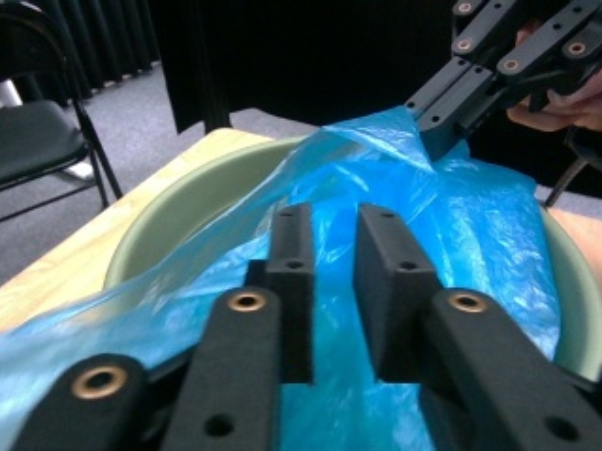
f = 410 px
The camera depth at pixel [95, 70] is 2.22 m.
The picture puts pixel [550, 235] at a depth of 0.20 m.
The vector from pixel [444, 373] to pixel [172, 156] has a length of 1.82 m.
From the lens, pixel [343, 74] is about 1.38 m away.
